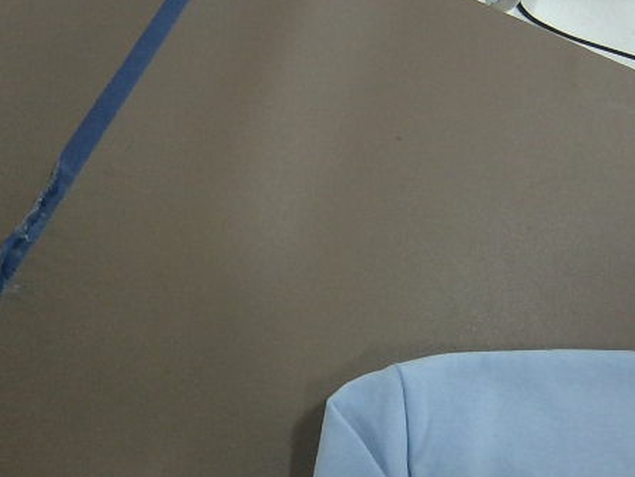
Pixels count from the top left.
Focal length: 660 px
The z-distance from the camera to the point at <43, 338> is 22 cm.
Along the camera's viewing axis, the point at <565, 339> is 28 cm out.
The range from the camera to the point at <410, 24> is 35 cm.
From the lens, the point at <462, 202> is about 30 cm away.
